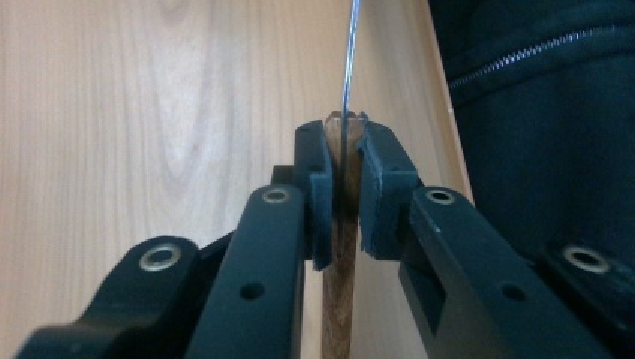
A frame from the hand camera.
the spot at <92, 229> vs the spot at <259, 220> farther: the spot at <92, 229>
measured depth of the spot at <475, 94>: 17.9 cm
estimated depth of the spot at <554, 42>: 15.2 cm
depth to the spot at <417, 157>: 17.1 cm
which farther the spot at <574, 174> vs the spot at <485, 234>: the spot at <574, 174>
the spot at <475, 94>–the spot at <554, 42> distance: 4.1 cm
distance between the spot at <574, 174> and the spot at <259, 220>: 15.9 cm
distance the spot at <417, 157> to the spot at <485, 234>: 10.7 cm
